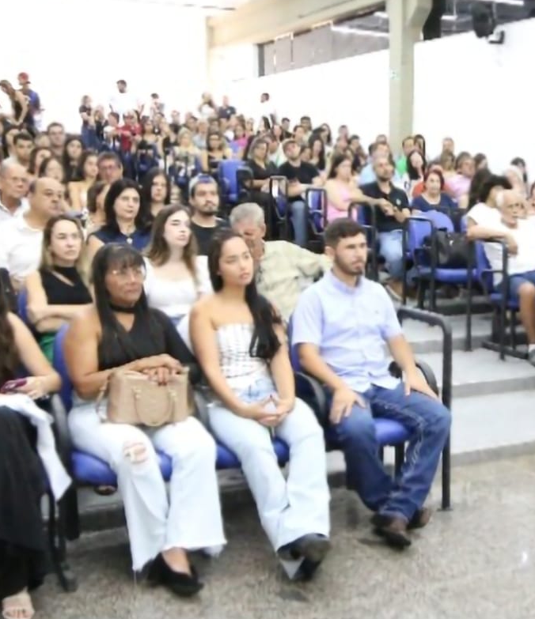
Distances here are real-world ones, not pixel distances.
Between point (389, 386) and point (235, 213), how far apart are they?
1297 millimetres

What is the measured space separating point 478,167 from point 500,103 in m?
2.96

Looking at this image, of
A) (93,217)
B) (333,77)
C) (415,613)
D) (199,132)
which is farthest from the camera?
(333,77)

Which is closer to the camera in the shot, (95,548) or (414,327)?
(95,548)

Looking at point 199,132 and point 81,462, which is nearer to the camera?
point 81,462

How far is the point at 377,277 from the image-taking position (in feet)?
21.7

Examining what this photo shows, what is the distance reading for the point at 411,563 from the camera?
9.98 ft

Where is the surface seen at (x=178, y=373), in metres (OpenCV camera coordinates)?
(-0.30, 0.22, 3.08)

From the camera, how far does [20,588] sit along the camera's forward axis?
8.84 feet

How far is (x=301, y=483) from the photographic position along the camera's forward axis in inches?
116

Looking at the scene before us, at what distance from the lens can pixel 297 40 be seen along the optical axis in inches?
645

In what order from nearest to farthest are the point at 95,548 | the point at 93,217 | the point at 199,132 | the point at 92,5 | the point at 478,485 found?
1. the point at 95,548
2. the point at 478,485
3. the point at 93,217
4. the point at 199,132
5. the point at 92,5

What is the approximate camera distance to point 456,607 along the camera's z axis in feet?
8.85

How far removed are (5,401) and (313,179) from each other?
629cm

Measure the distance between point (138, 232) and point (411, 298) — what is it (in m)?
2.61

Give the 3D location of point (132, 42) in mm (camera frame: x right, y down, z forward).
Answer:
(-2623, -5199, 18311)

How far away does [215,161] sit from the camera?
31.2 feet

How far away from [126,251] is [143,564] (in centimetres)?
104

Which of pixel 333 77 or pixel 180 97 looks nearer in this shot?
pixel 333 77

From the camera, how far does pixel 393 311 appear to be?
3.63 m

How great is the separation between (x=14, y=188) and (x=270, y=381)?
2.17 meters

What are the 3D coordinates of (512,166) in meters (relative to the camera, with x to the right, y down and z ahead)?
(2.63, -1.53, 9.83)

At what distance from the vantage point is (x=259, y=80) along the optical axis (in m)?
17.6
